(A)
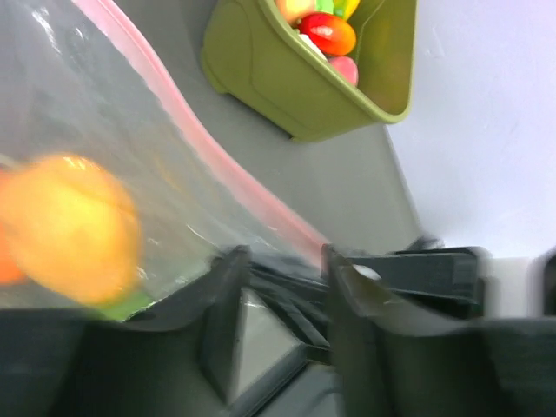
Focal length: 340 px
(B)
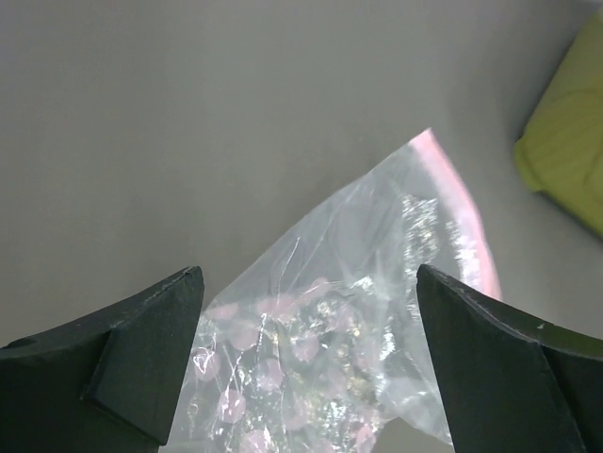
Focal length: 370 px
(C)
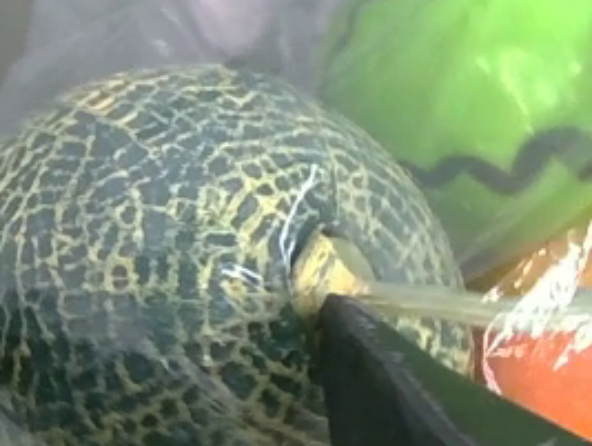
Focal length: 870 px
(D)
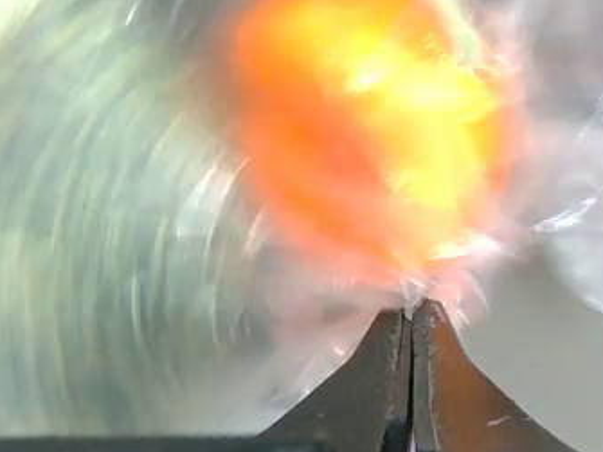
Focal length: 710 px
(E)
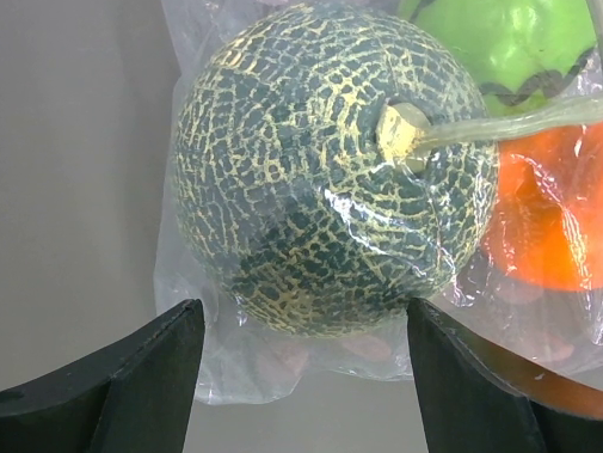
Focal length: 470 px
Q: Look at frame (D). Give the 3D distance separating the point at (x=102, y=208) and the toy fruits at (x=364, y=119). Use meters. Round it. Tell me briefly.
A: Approximately 0.08 m.
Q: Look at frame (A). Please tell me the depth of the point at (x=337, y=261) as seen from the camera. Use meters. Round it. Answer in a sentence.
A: It's roughly 0.12 m from the lens.
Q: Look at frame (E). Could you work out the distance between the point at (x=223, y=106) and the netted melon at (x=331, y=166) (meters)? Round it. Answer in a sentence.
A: That's roughly 0.04 m.
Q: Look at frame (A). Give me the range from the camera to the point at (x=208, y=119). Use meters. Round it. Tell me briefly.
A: 0.45 m.
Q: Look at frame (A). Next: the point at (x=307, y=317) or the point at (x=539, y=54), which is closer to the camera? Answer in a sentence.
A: The point at (x=307, y=317) is nearer the lens.
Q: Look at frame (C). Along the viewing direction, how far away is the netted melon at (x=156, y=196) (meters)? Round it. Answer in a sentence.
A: It's 0.14 m away.
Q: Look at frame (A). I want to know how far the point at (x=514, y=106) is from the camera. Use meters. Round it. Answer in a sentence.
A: It's roughly 0.61 m from the lens.
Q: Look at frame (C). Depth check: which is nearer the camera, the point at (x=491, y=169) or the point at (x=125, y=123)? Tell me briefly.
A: Closer: the point at (x=125, y=123)
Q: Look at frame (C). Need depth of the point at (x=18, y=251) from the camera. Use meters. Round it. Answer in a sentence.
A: The point at (x=18, y=251) sits about 0.14 m away.
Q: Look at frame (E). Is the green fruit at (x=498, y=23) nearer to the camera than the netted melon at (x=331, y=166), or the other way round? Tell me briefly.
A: Going with the netted melon.
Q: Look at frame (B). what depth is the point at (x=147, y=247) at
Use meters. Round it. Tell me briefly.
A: Roughly 0.33 m from the viewpoint.
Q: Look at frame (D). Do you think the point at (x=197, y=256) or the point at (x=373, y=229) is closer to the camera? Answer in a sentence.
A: The point at (x=373, y=229) sits closer.
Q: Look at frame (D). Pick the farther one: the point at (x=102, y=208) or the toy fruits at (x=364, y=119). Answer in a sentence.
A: My answer is the point at (x=102, y=208).
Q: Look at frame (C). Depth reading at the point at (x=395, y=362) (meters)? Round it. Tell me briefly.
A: 0.12 m.
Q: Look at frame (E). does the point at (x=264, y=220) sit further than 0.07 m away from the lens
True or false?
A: True
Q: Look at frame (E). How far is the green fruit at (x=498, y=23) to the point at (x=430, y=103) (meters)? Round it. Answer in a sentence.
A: I'd say 0.07 m.
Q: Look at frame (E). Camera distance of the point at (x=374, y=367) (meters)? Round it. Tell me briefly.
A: Around 0.24 m.
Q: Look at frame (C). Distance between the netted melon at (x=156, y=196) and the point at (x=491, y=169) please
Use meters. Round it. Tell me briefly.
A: About 0.10 m, straight-line.
